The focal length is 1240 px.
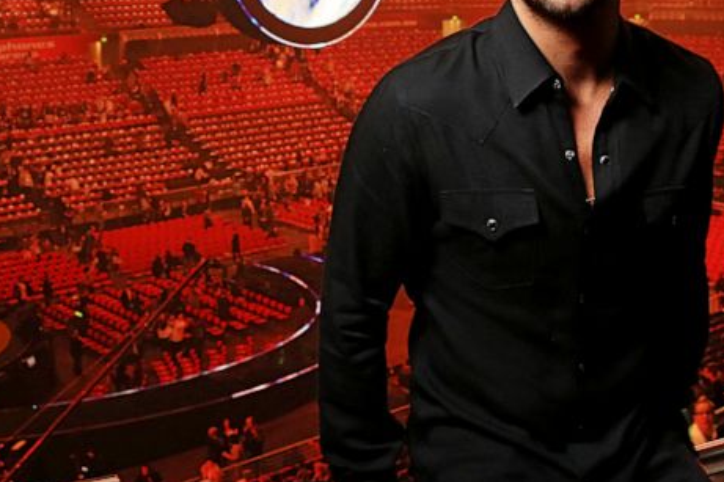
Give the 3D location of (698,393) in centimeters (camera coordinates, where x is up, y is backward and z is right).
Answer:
(-69, -578, 154)

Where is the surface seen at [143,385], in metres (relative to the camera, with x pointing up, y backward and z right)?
(-1.21, -10.60, -1.84)

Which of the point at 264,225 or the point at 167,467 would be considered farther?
the point at 264,225

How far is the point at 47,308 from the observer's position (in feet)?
41.0

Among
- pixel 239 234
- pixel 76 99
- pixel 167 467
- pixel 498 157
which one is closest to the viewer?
pixel 498 157

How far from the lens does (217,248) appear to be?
49.2 ft

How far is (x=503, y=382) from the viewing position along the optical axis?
1349 mm

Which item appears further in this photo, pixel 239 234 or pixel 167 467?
pixel 239 234

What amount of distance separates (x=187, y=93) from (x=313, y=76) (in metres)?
2.19

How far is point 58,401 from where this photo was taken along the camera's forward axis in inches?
406

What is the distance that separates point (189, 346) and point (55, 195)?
548 cm

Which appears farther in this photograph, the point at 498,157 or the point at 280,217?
the point at 280,217

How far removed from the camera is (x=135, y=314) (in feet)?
39.9

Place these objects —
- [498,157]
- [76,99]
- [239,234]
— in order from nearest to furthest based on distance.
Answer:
[498,157] < [239,234] < [76,99]

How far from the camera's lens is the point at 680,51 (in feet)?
4.73

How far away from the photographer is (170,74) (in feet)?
64.7

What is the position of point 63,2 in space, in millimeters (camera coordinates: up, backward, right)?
(3824, -19613, -4788)

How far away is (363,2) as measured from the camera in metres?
10.2

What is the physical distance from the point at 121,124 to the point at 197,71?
222 cm

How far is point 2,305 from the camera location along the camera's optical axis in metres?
12.9

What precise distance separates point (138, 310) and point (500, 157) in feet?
36.8

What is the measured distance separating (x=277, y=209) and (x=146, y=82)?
4.25m

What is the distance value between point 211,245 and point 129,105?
173 inches
